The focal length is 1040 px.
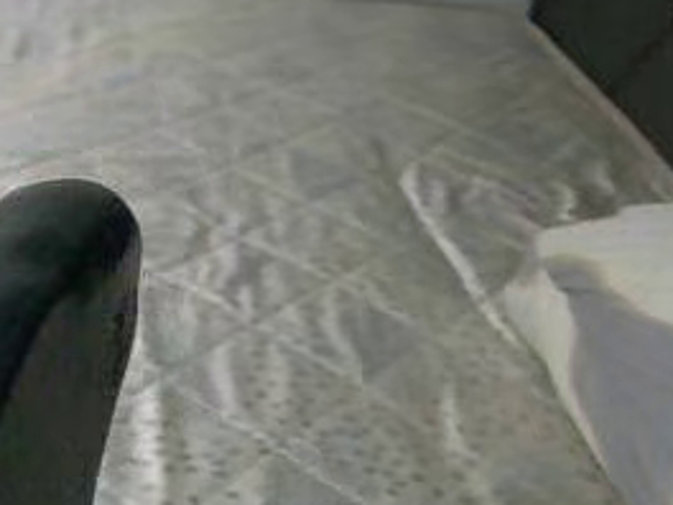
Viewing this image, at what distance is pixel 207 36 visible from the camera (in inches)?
47.32

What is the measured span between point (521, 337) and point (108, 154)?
1.307 ft

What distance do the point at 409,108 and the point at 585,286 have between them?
0.467 metres

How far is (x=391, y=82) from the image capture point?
1.178m

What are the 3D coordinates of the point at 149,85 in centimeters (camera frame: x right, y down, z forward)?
(-19.3, -17.3, 106.4)

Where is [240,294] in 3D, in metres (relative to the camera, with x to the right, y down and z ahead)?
(-0.071, 0.031, 0.776)

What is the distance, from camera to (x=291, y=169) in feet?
3.139

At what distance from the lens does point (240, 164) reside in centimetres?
95.0

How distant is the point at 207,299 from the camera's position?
762 mm

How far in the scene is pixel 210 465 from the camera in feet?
2.041

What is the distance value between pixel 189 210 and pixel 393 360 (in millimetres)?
233

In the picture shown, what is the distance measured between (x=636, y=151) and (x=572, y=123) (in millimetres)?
82

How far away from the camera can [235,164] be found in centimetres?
94.8

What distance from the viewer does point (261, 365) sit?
0.710m

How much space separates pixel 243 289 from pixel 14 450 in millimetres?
713

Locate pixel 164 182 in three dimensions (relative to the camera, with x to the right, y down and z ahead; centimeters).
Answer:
(-14.9, -6.1, 89.9)

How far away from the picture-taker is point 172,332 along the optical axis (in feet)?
2.371

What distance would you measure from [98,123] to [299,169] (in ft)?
0.640
